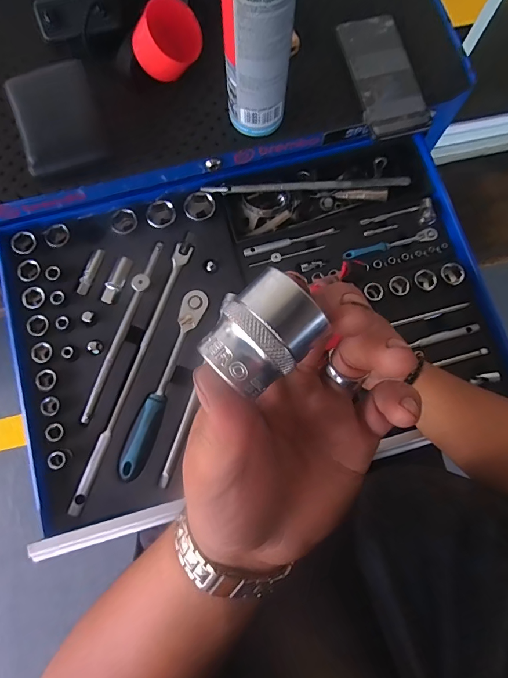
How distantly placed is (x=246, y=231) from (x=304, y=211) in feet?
0.27

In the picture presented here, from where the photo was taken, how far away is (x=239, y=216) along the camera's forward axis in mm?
531

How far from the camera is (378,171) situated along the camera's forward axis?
526 millimetres

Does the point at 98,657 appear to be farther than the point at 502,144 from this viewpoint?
No

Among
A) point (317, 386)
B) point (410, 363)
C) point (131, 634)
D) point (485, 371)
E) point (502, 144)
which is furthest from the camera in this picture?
point (502, 144)

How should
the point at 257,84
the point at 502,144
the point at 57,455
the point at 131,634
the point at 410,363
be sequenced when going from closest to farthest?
the point at 410,363, the point at 131,634, the point at 257,84, the point at 57,455, the point at 502,144

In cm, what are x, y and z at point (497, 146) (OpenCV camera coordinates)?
(93.7, -74.0, 148.1)

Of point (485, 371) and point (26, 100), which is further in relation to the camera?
point (485, 371)

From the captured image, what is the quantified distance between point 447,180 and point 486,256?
335mm

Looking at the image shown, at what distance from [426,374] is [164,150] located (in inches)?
15.23

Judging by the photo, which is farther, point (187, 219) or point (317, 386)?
point (187, 219)

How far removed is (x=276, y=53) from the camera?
0.36m

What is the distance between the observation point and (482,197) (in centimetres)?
148.2

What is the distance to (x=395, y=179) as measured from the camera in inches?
20.17

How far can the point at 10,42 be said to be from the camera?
18.46 inches

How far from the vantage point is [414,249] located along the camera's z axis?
51.1cm

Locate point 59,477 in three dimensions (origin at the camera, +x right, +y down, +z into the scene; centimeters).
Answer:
(-22.7, 16.1, 44.9)

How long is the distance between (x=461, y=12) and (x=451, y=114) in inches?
28.66

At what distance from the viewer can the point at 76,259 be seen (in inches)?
19.81

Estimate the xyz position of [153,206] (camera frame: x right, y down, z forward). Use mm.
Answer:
(-133, -175, 510)

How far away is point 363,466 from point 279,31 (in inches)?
14.38

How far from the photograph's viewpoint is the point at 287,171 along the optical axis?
1.685 ft

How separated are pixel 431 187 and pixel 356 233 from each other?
4.92 inches
